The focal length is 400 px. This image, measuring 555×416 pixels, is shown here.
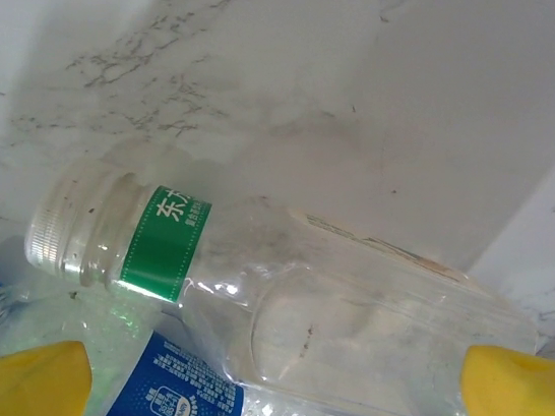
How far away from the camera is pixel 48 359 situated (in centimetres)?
7.9

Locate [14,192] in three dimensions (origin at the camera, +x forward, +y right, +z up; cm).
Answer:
(14.7, -9.8, 0.6)

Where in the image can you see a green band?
(158,243)

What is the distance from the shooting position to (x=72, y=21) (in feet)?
0.443

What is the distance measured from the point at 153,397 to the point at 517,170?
0.176m

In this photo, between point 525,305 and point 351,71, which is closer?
point 351,71

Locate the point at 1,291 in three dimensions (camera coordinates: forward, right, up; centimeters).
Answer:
(13.9, -9.7, -2.9)

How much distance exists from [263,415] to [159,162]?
0.427ft

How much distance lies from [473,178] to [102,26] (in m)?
0.161

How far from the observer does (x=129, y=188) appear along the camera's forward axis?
126mm

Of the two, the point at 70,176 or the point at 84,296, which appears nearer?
the point at 70,176

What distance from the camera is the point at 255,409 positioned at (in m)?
0.190

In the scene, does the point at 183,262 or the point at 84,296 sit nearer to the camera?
the point at 183,262

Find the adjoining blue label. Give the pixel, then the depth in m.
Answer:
[158,406], 0.127 m

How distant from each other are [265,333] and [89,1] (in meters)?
0.124

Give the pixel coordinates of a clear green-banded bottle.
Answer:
[285,289]

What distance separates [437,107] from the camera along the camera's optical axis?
0.544 feet

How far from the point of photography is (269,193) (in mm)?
164

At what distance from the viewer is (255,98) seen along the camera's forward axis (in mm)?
152

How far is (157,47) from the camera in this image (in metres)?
0.142
